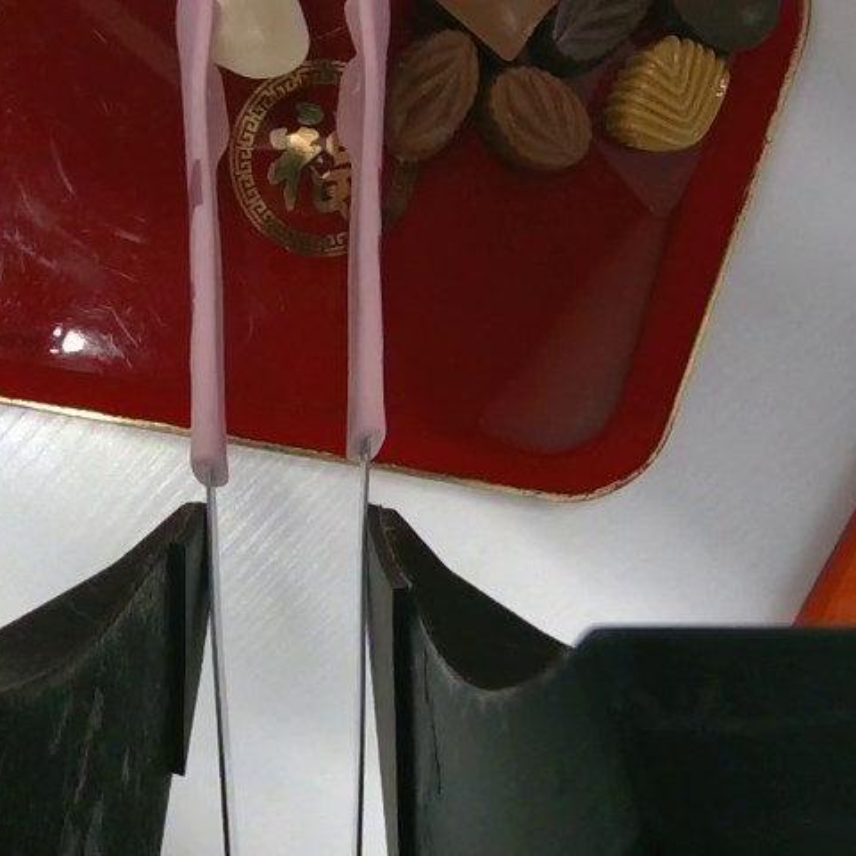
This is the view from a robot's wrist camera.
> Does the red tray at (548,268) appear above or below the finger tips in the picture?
In the picture, the red tray at (548,268) is above the finger tips.
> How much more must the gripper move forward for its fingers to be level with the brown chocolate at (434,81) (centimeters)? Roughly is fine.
About 12 centimetres.
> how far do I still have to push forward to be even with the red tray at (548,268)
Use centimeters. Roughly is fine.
The red tray at (548,268): 11 centimetres.
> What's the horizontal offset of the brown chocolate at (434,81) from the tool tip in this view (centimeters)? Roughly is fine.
4 centimetres to the right, roughly.
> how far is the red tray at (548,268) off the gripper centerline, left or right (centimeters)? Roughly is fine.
I'd say 8 centimetres to the right.
